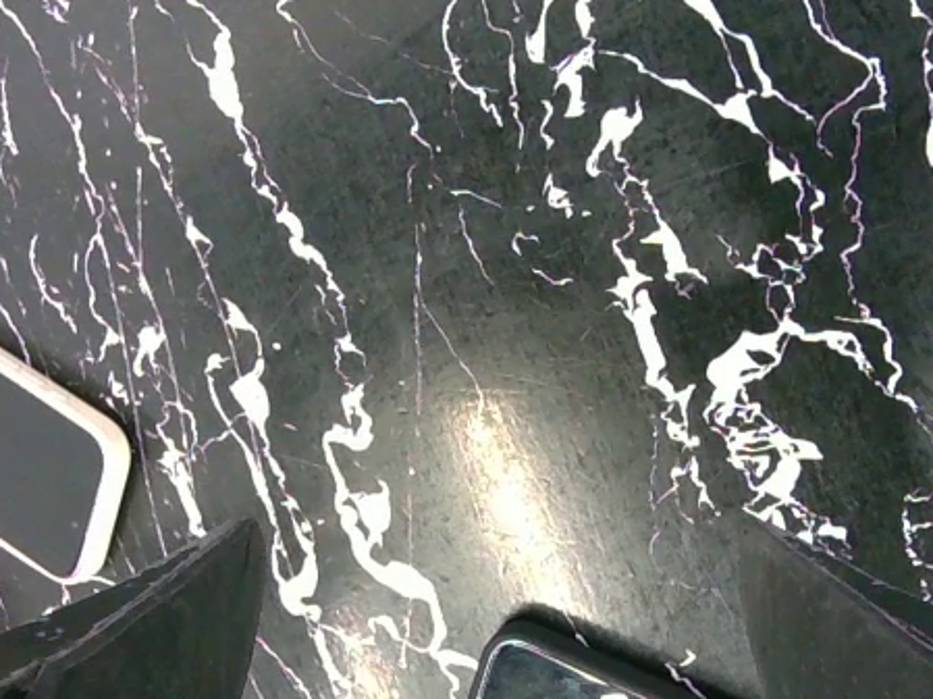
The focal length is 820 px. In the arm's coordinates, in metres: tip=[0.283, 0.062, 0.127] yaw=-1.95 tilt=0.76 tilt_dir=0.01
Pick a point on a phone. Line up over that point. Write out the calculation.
Phone: at (5, 448)
Spot straight below the gripper: (629, 432)
Error right in the picture ~ -0.251 m
Error up in the picture ~ -0.017 m
Picture right, in the arm's axes = (cos(yaw), sin(yaw)) = (cos(-1.95), sin(-1.95)) = (-0.370, -0.929)
Picture up, in the arm's axes = (-sin(yaw), cos(yaw)) = (0.929, -0.370)
Move = error right * picture right + error up * picture up = -0.251 * (-0.370, -0.929) + (-0.017) * (0.929, -0.370) = (0.077, 0.239) m
New position = tip + move = (0.283, 0.062) + (0.077, 0.239) = (0.360, 0.301) m
Length of the move = sqrt(0.077**2 + 0.239**2) = 0.251 m
Already lined up (within 0.02 m)? 0.251 >= 0.02, so no
